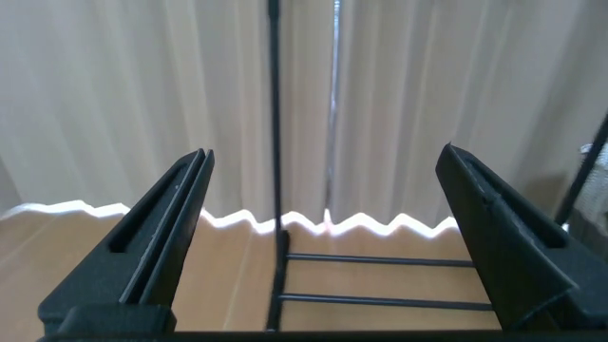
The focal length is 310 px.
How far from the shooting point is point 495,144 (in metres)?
0.975

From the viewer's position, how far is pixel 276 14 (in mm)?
596

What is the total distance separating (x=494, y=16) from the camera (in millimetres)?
804

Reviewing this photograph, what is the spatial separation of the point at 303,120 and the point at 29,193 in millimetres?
1158

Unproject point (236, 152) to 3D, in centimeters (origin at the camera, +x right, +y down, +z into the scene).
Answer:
(-22.0, -5.8, 108.5)

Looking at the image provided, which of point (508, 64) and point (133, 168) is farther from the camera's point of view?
point (133, 168)

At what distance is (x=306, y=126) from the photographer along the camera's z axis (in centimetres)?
101.9

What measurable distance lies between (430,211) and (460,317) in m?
0.366

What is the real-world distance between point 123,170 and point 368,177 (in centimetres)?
89.3

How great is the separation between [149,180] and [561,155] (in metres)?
1.398

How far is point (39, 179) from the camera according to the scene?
1.212 m

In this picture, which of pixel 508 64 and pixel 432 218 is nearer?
pixel 508 64

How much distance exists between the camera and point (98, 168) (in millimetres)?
1156

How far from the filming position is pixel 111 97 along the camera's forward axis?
3.314 feet

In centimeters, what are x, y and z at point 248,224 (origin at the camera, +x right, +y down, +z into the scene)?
(-19.4, 21.2, 118.7)

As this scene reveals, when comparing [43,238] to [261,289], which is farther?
[43,238]

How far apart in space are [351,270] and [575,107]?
811 mm

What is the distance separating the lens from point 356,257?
1.035 m

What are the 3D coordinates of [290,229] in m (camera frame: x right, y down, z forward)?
(-0.034, 0.226, 1.164)

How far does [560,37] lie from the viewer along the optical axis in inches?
31.87

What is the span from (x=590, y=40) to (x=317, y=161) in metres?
0.803
